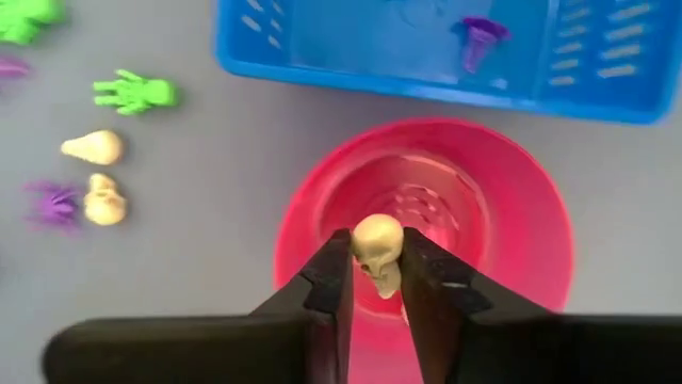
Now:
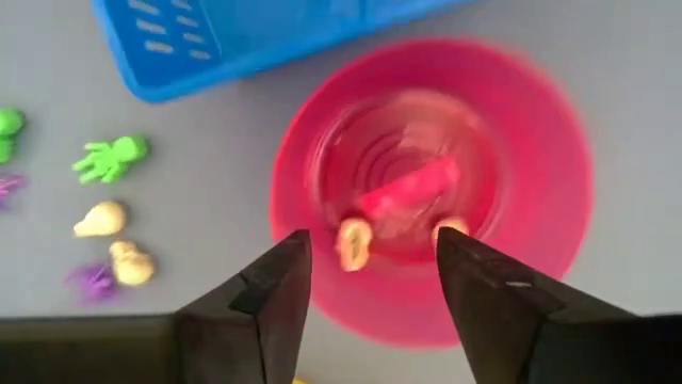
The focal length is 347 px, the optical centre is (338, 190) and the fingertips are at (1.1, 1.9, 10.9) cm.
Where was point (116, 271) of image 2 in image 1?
[86, 203]
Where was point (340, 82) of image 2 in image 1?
[397, 130]
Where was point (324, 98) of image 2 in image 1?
[378, 136]
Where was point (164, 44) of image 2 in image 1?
[256, 23]
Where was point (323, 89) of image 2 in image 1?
[386, 130]
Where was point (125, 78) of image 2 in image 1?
[216, 39]
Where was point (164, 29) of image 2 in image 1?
[262, 9]
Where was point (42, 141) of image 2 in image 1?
[69, 42]
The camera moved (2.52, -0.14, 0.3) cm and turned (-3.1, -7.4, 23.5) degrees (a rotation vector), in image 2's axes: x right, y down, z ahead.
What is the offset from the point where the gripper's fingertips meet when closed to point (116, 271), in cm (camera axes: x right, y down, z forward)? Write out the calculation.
In image 1: (86, 203)
Lens distortion: small
Corrected for the turn = (86, 203) rotated by (3.1, 7.4, -23.5) degrees = (169, 267)
Shift in x = 169 - 116 = 53 px
Pixels from centre = 169 - 338 = -169 px
Depth = (focal length · move right - pixels from centre · move ahead) / shift = (347 · 2.52 - (-169) · 0.3) / 53 = (874.44 - (-50.7)) / 53 = 925.14 / 53 = 17.5 cm
Right of the camera ≈ -11.4 cm
Down from the camera ≈ 4.1 cm
Offset = (right, down, depth) - fingertips = (-11.4, 4.1, 17.5) - (1.1, 1.9, 10.9) = (-12.5, 2.2, 6.6) cm
Between the fingers? no
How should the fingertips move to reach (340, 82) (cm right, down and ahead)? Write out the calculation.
In image 1: (397, 130)
Lens distortion: small
Corrected for the turn = (397, 130) rotated by (3.1, 7.4, -23.5) degrees = (410, 80)
Shift in x = 410 - 340 = 70 px
Pixels from centre = 410 - 338 = 72 px
Depth = (focal length · move right - pixels from centre · move ahead) / shift = (347 · 2.52 - 72 · 0.3) / 70 = (874.44 - 21.6) / 70 = 852.84 / 70 = 12.2 cm
Right of the camera = (x - centre x) · depth / focal length = (340 - 338) · 12.2 / 347 = 0.1 cm
Down from the camera = (y - centre y) · depth / focal length = (82 - 190) · 12.2 / 347 = -3.8 cm
Offset = (right, down, depth) - fingertips = (0.1, -3.8, 12.2) - (1.1, 1.9, 10.9) = (-1.0, -5.7, 1.3) cm
Between the fingers? no
